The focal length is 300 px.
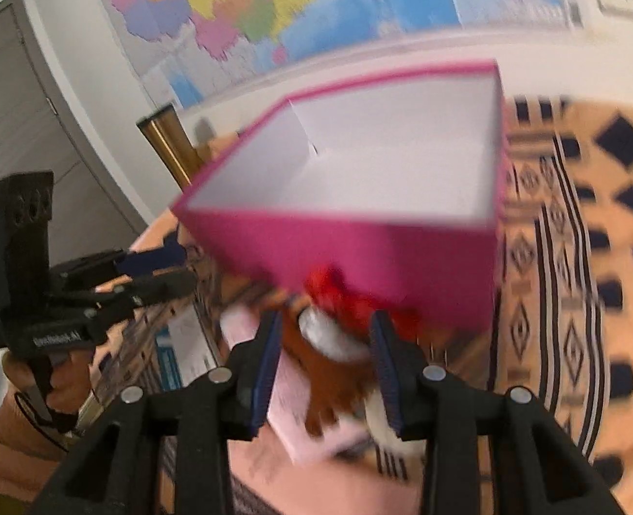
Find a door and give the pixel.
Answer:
(7, 108)

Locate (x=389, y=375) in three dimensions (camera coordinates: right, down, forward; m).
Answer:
(0.021, 0.034, 0.080)

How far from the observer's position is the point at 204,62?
46.7 centimetres

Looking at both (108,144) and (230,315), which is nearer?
(230,315)

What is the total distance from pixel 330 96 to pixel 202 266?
0.915 ft

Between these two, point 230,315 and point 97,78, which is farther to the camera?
point 97,78

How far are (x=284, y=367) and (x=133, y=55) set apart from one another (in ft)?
2.721

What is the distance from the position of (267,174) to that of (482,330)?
317 mm

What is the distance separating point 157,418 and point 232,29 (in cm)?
53.9

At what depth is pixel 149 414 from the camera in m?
0.064

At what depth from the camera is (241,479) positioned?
162 millimetres

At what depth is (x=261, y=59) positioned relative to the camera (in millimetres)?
408

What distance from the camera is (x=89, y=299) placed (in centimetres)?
13.5

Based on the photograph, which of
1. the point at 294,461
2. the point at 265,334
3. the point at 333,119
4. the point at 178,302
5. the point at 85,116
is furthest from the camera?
the point at 85,116

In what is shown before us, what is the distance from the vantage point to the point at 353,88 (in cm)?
32.6

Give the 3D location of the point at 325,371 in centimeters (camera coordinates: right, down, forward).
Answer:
(0.5, 7.6, 18.9)

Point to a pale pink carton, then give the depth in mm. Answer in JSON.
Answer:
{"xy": [289, 405], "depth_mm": 176}

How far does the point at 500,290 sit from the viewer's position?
0.634 feet

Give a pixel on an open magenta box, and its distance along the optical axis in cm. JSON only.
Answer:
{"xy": [337, 249], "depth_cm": 17.8}

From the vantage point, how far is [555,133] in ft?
0.756
